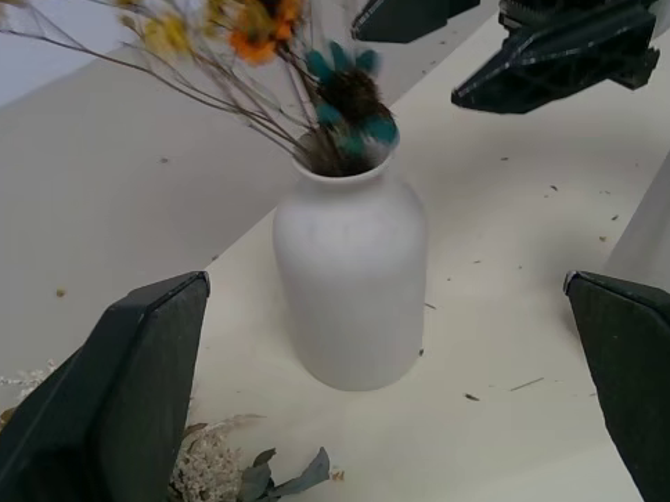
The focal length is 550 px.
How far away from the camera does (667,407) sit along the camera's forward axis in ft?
0.242

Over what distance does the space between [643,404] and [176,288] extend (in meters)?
0.073

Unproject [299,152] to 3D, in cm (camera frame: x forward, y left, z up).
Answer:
(23.8, 1.5, 4.3)

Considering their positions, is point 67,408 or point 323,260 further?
point 323,260

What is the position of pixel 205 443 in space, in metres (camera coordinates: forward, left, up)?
(0.284, 0.067, -0.100)

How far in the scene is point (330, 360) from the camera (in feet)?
0.966

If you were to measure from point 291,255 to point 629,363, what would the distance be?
18.1 centimetres

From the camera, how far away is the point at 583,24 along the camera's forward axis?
6.83 inches

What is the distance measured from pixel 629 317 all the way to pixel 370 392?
239mm

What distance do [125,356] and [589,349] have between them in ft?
0.253

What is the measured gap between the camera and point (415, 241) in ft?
0.846

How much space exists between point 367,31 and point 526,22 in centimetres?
7.0

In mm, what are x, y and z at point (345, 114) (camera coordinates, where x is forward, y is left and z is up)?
(208, -4, 52)

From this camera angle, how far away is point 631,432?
0.084 metres

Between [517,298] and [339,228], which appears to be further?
[517,298]

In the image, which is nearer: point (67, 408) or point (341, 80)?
point (67, 408)

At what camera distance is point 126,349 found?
6.9cm

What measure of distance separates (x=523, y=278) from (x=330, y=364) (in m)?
0.145

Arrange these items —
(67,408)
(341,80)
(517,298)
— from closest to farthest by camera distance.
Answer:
(67,408) → (341,80) → (517,298)

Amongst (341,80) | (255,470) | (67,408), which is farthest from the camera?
(255,470)

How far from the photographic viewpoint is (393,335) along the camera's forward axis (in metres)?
0.283

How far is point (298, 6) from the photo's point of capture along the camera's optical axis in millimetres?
174

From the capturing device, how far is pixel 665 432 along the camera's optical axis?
74 mm
